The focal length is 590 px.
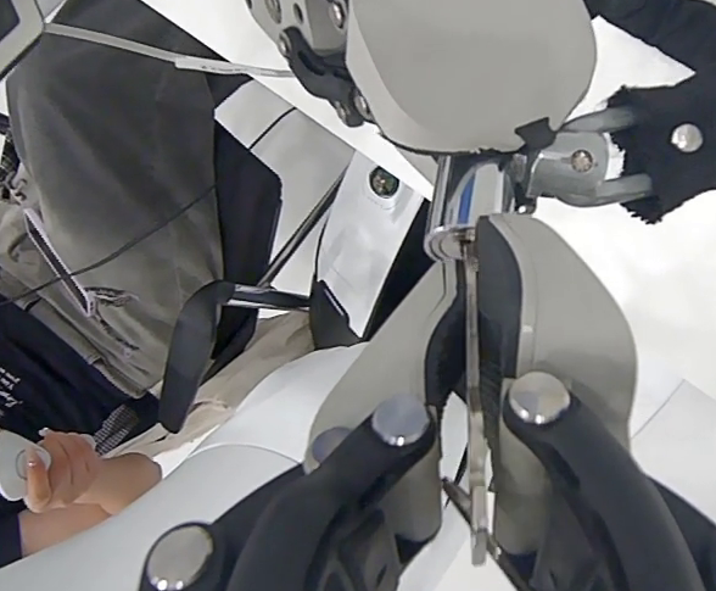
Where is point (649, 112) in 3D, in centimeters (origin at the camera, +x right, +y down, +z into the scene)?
(6.9, -4.4, 12.7)

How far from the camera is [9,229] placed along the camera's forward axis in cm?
89.6

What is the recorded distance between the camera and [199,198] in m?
0.806

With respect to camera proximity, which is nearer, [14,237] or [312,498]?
[312,498]

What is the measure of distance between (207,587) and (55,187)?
75.7cm

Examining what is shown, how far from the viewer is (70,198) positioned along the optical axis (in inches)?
29.31

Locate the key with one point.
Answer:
[473,383]

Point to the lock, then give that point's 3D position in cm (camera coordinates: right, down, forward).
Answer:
[466,200], at (2.3, -2.0, 12.4)

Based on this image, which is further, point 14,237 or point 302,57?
point 14,237

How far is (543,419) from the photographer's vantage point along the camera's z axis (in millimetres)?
80

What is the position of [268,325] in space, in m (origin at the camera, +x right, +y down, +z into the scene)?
(-0.161, 0.055, 1.111)

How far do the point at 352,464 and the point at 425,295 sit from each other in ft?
0.137

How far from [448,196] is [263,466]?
1.150 feet

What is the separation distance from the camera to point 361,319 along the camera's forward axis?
99.5 cm

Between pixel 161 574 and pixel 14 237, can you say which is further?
pixel 14 237

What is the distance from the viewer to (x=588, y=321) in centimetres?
8.9

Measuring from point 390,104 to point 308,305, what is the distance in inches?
38.01

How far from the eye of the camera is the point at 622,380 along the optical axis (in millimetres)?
88

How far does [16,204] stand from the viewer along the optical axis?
86.8 cm
